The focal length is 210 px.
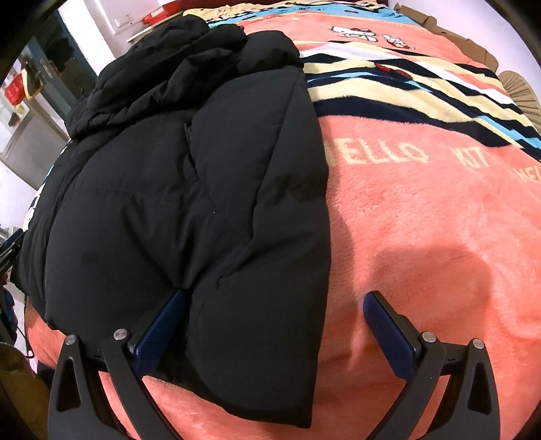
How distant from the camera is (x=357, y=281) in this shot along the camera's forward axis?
100 mm

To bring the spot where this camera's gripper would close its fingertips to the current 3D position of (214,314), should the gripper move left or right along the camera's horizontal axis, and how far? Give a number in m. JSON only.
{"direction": "left", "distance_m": 0.029}

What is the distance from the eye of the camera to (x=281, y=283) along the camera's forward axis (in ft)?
0.28

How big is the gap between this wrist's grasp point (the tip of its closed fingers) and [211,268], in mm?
48

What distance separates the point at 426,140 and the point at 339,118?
0.08 meters

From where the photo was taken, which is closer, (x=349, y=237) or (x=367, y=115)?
(x=349, y=237)

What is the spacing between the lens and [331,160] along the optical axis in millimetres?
127

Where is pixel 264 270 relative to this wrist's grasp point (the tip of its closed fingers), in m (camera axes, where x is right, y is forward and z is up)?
(-0.006, -0.040, 0.019)

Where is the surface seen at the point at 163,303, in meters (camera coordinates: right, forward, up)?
(-0.055, 0.087, -0.035)

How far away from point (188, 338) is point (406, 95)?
302mm

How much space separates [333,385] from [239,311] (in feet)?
0.22

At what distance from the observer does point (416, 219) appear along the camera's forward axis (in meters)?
0.11

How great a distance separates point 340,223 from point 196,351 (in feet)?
0.33

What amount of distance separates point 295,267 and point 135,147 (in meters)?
0.14

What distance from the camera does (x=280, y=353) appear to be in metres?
0.07

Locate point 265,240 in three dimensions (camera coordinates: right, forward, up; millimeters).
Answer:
(-5, 92, -4)

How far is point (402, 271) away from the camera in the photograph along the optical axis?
9.9 centimetres

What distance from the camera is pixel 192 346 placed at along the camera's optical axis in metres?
0.09

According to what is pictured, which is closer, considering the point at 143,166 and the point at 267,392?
the point at 267,392

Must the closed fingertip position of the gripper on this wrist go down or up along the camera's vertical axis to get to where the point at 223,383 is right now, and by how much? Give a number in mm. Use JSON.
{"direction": "down", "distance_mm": 29}

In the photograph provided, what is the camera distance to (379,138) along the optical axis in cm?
13.9

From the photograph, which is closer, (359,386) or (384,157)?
(359,386)

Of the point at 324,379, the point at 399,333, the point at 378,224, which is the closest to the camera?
the point at 399,333

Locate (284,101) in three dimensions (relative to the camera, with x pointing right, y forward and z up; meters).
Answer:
(0.006, 0.126, 0.090)

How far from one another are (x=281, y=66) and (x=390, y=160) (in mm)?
188

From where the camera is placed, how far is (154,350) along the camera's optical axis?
6.5 cm

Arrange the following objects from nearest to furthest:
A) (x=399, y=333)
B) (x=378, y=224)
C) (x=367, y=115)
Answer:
(x=399, y=333) < (x=378, y=224) < (x=367, y=115)
